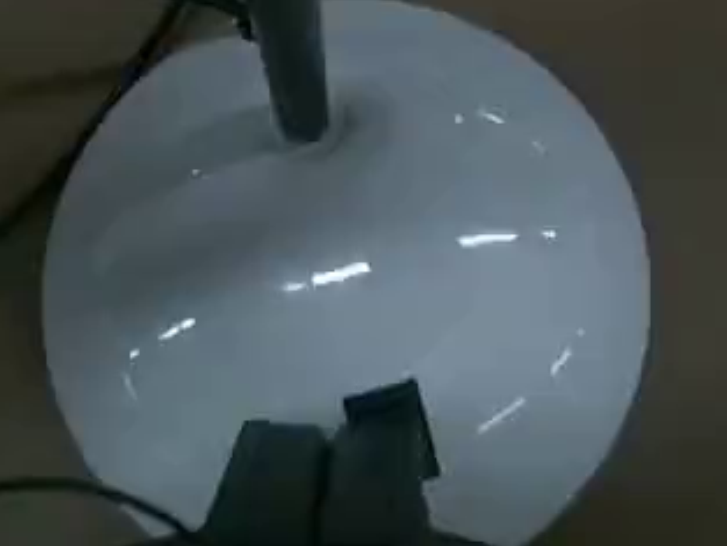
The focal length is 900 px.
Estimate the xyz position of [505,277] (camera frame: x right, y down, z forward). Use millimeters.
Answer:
(32, 1, 203)

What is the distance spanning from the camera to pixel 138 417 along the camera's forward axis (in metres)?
0.20

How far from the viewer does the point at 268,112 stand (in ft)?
0.68

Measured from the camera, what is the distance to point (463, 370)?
0.20m

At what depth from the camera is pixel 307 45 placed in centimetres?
14.8

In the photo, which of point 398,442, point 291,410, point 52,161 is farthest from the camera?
point 52,161

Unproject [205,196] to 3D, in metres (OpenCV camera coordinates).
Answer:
(-0.036, -0.018, 0.206)

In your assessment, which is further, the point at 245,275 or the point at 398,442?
the point at 245,275

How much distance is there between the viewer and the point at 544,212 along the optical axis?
20.6 cm

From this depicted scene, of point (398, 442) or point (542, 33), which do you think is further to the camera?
point (542, 33)

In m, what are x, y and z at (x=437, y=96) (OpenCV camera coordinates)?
(0.018, -0.042, 0.210)

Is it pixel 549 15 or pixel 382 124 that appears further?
pixel 549 15

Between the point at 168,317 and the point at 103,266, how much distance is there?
0.065ft

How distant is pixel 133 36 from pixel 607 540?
167 mm

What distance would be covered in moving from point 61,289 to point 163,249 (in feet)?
0.08

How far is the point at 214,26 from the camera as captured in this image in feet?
0.74

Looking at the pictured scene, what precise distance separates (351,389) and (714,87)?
119mm

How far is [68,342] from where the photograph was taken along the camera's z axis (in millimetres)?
206

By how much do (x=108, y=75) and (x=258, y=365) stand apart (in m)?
0.09

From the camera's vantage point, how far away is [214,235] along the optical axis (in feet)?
0.67

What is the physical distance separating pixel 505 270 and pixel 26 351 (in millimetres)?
113

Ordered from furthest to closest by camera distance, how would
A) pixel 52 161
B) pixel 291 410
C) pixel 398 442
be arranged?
pixel 52 161, pixel 291 410, pixel 398 442

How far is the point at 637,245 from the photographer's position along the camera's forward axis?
0.21m
